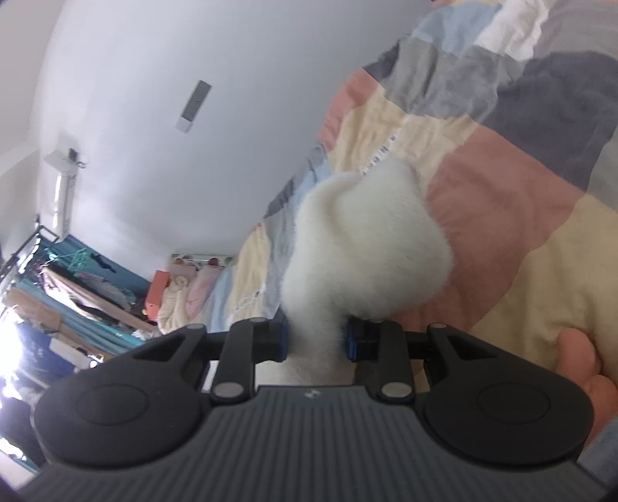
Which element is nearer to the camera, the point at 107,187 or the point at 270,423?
the point at 270,423

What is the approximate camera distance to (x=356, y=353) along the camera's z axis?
0.093 metres

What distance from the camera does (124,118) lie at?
58.05 inches

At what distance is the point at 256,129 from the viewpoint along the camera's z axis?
160.7cm

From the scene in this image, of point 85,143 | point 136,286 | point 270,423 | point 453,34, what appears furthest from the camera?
point 136,286

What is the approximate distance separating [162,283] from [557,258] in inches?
92.38

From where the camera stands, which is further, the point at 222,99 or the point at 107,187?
the point at 107,187

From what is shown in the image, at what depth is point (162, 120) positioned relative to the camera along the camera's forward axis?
4.996 feet

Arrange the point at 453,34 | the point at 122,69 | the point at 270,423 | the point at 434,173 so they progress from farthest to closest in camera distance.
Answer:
the point at 122,69
the point at 453,34
the point at 434,173
the point at 270,423

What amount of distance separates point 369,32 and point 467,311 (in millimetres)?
1613

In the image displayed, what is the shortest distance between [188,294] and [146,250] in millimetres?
627

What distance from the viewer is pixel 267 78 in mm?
1427

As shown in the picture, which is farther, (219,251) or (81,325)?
(219,251)

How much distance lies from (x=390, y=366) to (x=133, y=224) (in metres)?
2.378

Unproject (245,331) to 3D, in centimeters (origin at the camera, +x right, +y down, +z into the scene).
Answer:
(-2.2, 3.0, 8.8)

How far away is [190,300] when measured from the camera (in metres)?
1.842

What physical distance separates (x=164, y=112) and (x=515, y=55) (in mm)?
1803

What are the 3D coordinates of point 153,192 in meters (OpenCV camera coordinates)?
(-1.139, -0.326, 1.813)

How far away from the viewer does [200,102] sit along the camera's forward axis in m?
1.483

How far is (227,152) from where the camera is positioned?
168.4cm

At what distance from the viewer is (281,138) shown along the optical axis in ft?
5.399

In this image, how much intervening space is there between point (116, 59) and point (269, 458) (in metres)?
2.059

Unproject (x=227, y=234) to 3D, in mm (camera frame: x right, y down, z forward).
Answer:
(-630, -31, 2045)
